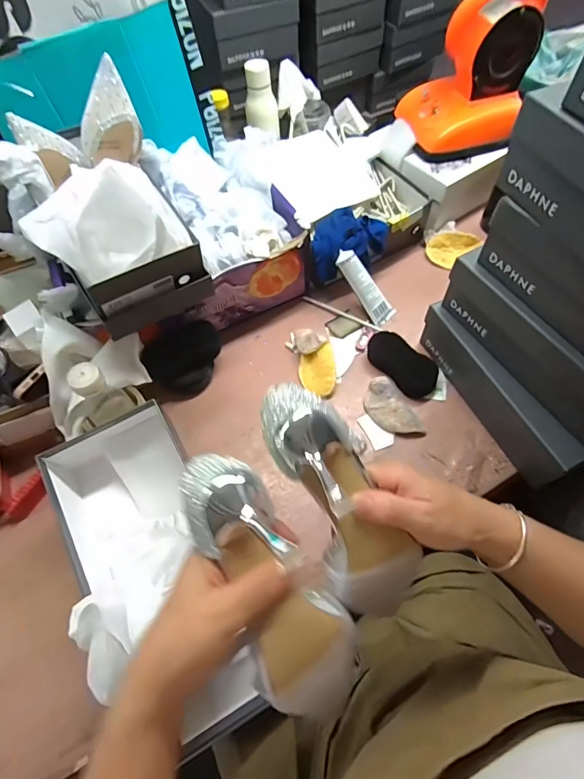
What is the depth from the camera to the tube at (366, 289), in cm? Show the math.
Edges: (339, 253), (387, 322)
Actual size across the line of sight ≈ 14.9 cm
Size in the image = √((387 − 339)² + (322 − 253)²) = 84 px
Focal length ≈ 410 px
Distance = focal length × actual size / size in the image = 410 × 14.9 / 84 = 72.7 cm
